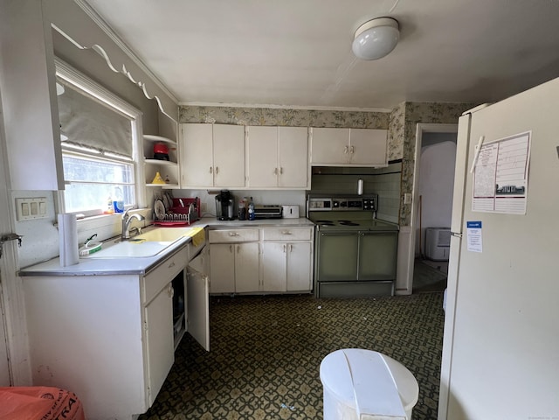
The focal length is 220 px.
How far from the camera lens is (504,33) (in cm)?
140

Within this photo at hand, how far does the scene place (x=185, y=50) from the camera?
1.62 m

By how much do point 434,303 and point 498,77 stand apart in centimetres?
235

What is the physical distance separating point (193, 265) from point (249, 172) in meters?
1.29

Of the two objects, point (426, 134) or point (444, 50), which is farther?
point (426, 134)

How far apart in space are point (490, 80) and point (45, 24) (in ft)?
10.4

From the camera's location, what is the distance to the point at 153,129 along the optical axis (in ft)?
8.41

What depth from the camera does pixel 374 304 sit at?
2535 mm

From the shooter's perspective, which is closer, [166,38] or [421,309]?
[166,38]

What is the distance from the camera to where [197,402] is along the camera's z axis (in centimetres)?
137

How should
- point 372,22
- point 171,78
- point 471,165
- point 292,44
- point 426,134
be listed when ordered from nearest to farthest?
point 471,165 → point 372,22 → point 292,44 → point 171,78 → point 426,134

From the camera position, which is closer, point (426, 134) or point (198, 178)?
point (198, 178)

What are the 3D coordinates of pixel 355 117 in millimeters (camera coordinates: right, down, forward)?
(975, -1176, 2791)

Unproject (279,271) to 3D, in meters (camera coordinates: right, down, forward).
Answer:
(-0.01, 0.74, 2.62)

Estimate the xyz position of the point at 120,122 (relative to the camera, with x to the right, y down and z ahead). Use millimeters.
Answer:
(-1433, -786, 1978)

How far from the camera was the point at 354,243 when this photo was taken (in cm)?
259

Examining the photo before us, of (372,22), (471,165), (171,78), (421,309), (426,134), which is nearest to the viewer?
(471,165)

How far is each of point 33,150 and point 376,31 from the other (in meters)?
1.94

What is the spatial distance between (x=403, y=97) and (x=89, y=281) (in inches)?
124

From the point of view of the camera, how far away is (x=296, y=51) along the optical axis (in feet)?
5.29

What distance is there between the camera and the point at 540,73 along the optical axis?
6.23 ft

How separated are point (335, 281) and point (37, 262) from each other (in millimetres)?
2530

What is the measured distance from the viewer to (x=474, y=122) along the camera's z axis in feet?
3.13
